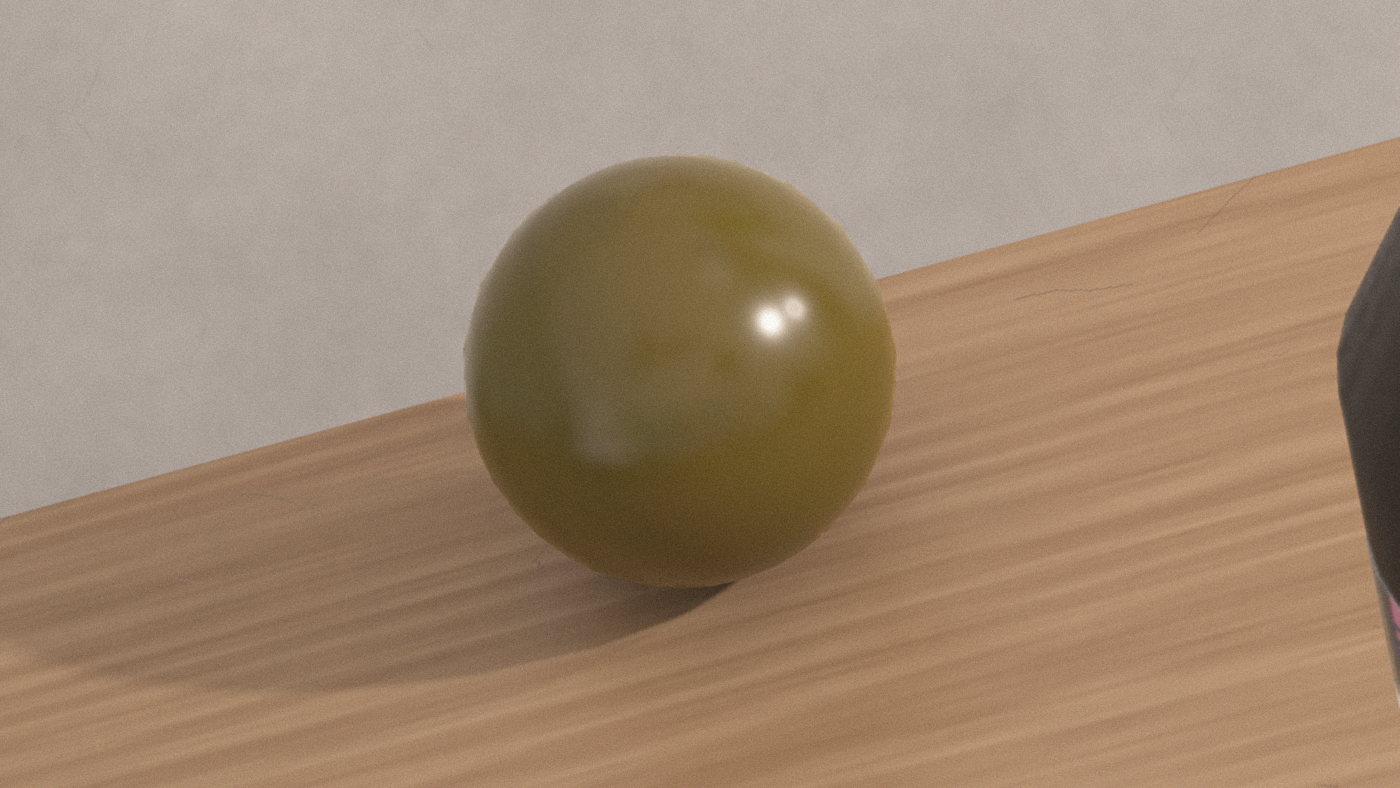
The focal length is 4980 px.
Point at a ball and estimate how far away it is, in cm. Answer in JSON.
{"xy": [679, 371], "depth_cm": 62.4}
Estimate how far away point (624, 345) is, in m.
0.625
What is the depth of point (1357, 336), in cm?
46.3
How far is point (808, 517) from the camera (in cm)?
64.0
